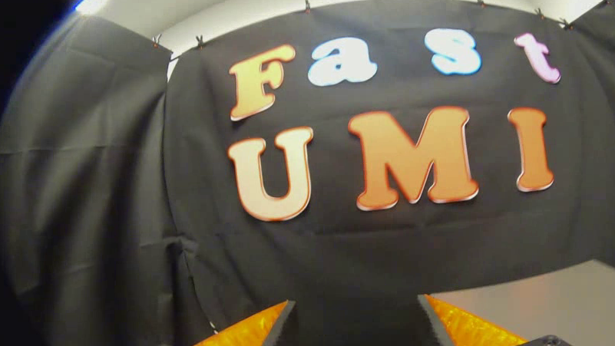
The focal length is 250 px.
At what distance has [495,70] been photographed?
0.646 m

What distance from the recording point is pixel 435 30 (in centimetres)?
73.6

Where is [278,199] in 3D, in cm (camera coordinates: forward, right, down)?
(81.5, -9.7, 9.8)

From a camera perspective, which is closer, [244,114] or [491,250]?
[491,250]

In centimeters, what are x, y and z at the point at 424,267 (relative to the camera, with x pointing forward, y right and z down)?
(64.1, 34.2, 32.0)

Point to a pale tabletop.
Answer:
[586,313]

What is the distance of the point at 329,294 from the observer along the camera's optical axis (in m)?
0.724

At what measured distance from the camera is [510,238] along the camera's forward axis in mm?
565

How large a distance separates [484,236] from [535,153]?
0.381 meters

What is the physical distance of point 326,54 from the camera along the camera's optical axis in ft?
2.789

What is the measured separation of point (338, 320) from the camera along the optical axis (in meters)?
0.704

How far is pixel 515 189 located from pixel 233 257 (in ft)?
3.330

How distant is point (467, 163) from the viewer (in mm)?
642

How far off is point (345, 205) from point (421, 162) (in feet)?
0.901

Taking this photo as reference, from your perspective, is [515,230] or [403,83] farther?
[403,83]

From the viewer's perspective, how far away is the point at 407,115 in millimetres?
720

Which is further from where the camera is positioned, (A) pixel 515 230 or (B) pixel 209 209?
(B) pixel 209 209

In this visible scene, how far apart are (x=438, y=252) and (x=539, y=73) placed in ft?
2.987
